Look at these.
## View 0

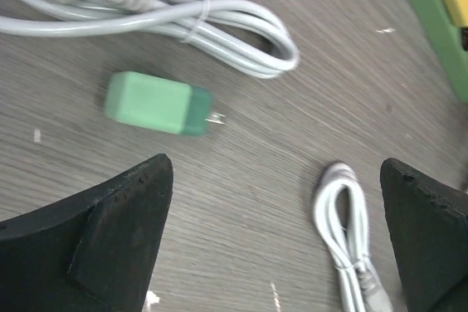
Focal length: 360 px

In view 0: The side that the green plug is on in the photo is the left.
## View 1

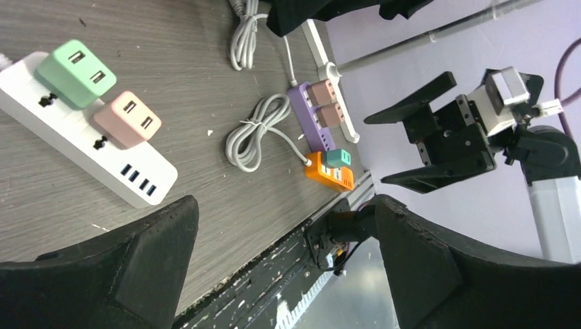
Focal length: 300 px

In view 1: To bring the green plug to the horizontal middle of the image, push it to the right.
